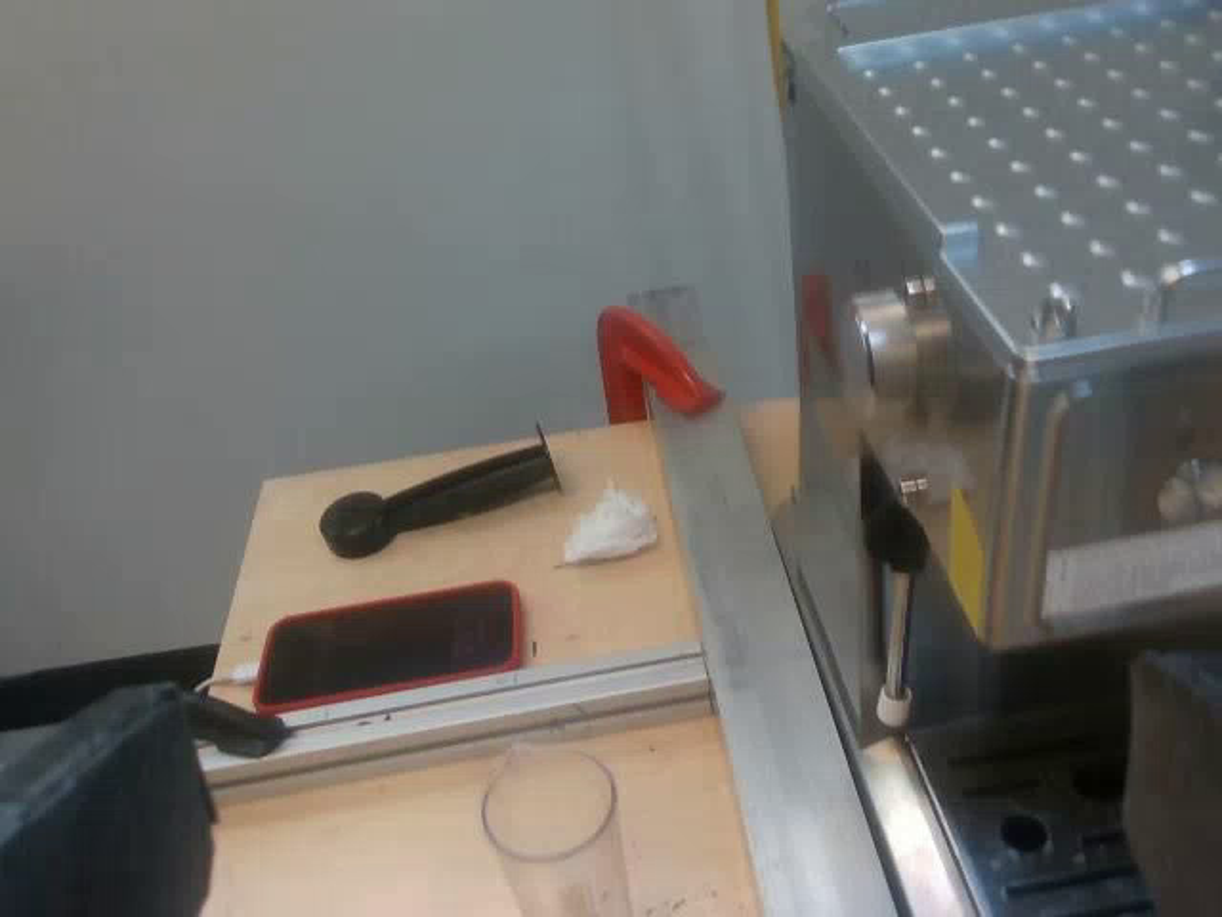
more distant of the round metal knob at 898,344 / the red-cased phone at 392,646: the red-cased phone
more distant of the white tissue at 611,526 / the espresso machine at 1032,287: the white tissue
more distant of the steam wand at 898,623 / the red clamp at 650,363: the red clamp
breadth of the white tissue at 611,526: 2.0 inches
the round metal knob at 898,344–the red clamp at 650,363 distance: 17.2 inches
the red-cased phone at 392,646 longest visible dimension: 6.0 inches
